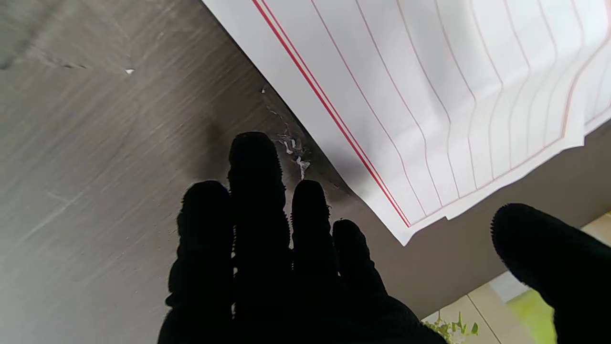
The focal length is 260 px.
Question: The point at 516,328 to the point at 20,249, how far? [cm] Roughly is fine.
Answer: 55 cm

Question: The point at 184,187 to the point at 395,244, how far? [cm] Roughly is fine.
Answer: 20 cm

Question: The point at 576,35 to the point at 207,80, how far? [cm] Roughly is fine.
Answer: 20 cm

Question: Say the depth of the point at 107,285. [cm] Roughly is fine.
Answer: It's about 17 cm away.

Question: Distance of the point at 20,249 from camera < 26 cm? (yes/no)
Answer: Yes

